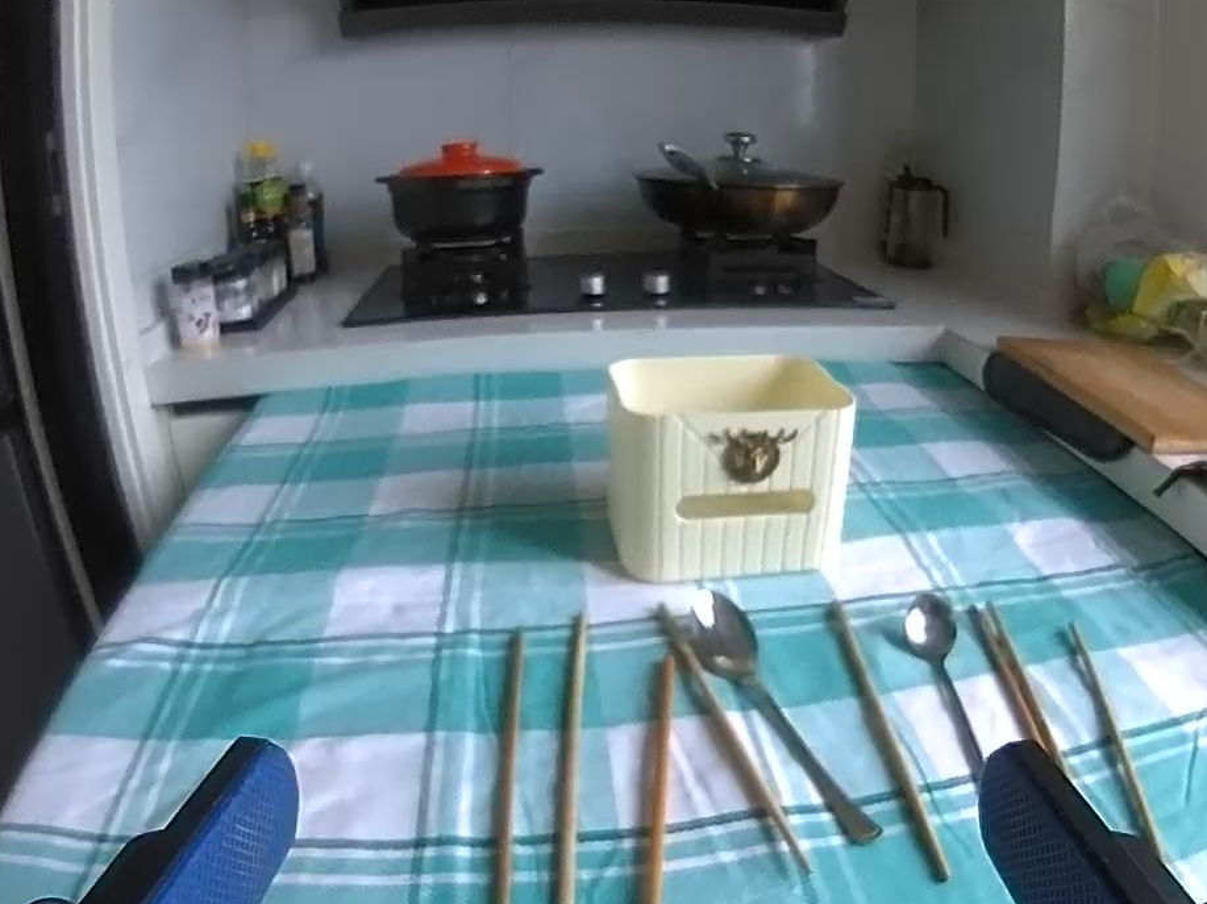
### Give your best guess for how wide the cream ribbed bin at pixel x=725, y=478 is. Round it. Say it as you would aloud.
six inches

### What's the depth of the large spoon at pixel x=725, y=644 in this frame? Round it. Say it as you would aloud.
nineteen inches

